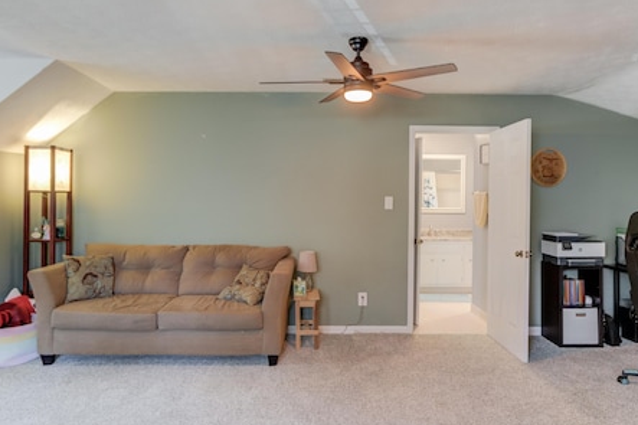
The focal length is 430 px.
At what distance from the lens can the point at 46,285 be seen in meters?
3.45

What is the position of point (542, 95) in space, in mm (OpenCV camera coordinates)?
(2253, -1179, 4287)

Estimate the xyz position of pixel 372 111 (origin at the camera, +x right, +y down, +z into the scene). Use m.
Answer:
(0.54, -1.02, 4.29)

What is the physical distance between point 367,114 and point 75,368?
340cm

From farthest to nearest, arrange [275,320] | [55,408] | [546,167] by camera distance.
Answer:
1. [546,167]
2. [275,320]
3. [55,408]

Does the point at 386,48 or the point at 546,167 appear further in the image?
the point at 546,167

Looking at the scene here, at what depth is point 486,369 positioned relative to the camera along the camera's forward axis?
134 inches

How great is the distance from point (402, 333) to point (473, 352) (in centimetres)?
73

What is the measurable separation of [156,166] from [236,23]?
2.18m

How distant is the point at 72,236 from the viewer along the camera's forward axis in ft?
14.0

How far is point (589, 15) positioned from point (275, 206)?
9.68ft

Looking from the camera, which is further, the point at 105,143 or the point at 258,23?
the point at 105,143

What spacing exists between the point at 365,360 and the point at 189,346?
143cm

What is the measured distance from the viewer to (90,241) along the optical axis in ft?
14.2

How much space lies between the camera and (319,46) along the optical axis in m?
2.99

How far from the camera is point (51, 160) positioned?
4018 millimetres

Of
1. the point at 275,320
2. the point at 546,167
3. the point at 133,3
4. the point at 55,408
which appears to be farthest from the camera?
the point at 546,167

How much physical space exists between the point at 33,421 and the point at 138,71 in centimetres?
267

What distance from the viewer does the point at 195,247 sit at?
4.15m

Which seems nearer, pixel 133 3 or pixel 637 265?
pixel 133 3

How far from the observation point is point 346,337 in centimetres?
415

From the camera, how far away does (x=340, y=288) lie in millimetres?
4322

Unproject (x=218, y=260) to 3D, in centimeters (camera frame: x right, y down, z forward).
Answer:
(-95, 45, 405)
